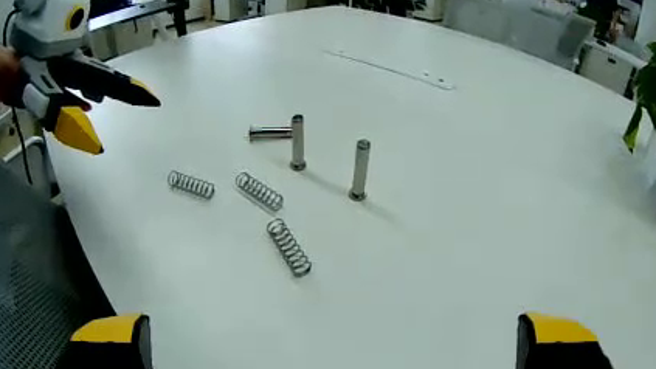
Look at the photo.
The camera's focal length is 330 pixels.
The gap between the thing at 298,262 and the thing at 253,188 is 2.6 centimetres.
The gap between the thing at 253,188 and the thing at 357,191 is 6.3 centimetres.
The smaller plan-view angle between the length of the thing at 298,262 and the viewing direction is 33°.
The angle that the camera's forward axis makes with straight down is 51°.
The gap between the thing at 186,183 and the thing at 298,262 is 7.3 centimetres.
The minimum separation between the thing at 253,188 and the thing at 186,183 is 2.3 centimetres.
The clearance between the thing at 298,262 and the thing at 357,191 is 7.5 centimetres.
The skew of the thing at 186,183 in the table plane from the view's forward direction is 74°.
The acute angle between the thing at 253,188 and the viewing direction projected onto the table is 54°.
